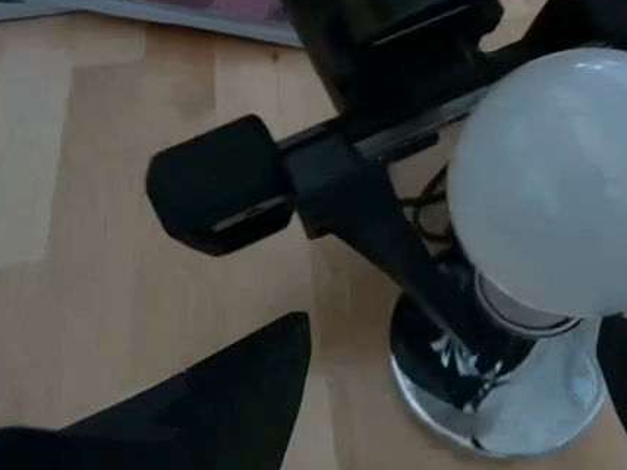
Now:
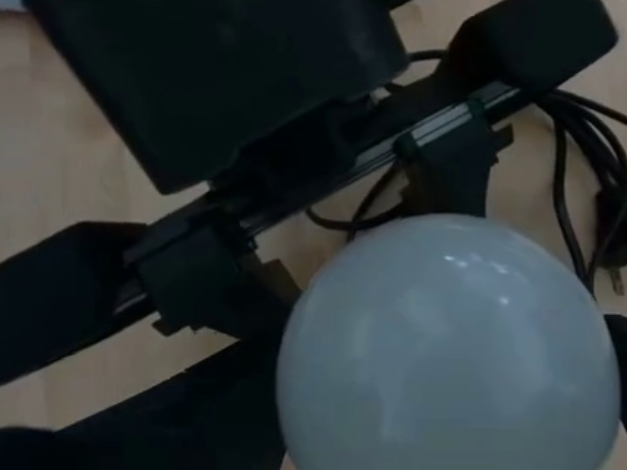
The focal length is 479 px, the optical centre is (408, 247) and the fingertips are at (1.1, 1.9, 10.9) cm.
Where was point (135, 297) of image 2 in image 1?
[274, 198]
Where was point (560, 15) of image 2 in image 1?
out of view
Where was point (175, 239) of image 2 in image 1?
[313, 137]
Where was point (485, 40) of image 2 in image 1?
out of view
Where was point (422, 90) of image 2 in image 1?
[514, 49]
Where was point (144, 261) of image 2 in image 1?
[290, 154]
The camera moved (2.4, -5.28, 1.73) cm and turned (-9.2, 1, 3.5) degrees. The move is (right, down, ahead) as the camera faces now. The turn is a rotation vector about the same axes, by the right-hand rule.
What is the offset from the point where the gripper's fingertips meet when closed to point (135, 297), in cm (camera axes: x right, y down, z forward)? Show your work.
Same point in image 1: (274, 198)
Lens distortion: small
With the camera's turn undone = (274, 198) rotated by (9.2, -1, -3.5) degrees = (256, 127)
Shift in y = 127 - 297 = -170 px
Pixels from centre = 127 - 247 = -120 px
Depth = (focal length · move down - pixels from centre · move ahead) / shift = (479 · (-5.28) - (-120) · 1.73) / (-170) = (-2529.12 - (-207.6)) / (-170) = -2321.52 / (-170) = 13.7 cm
Right of the camera = (x - centre x) · depth / focal length = (135 - 408) · 13.7 / 479 = -7.8 cm
Down from the camera = (y - centre y) · depth / focal length = (297 - 247) · 13.7 / 479 = 1.4 cm
From the fingertips = (right, down, depth) - fingertips = (-7.8, 1.4, 13.7) - (1.1, 1.9, 10.9) = (-8.9, -0.5, 2.8) cm
Is that point where the fingertips would close? no
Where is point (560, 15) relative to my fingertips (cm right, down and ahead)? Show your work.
Same point in image 1: out of view, so can't triangulate
Depth ≈ 12.7 cm
Right of the camera = (x - centre x) · depth / focal length = (560 - 408) · 12.7 / 479 = 4.0 cm
Down from the camera = (y - centre y) · depth / focal length = (15 - 247) · 12.7 / 479 = -6.2 cm
From the fingertips = (right, down, depth) - fingertips = (4.0, -6.2, 12.7) - (1.1, 1.9, 10.9) = (2.9, -8.1, 1.8) cm
Is that point where the fingertips would close? no
